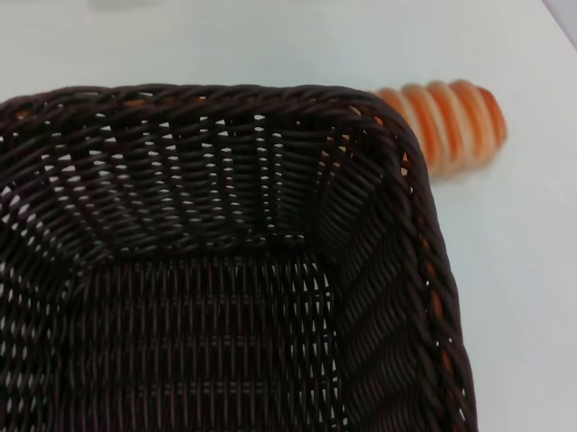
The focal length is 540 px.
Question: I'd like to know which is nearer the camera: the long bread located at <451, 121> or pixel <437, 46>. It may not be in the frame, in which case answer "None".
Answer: The long bread located at <451, 121>.

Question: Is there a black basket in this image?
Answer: Yes.

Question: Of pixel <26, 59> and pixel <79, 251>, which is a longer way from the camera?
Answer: Pixel <26, 59>.

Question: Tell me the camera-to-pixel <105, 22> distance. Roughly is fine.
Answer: Around 380 mm.

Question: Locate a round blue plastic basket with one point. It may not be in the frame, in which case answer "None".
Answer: None

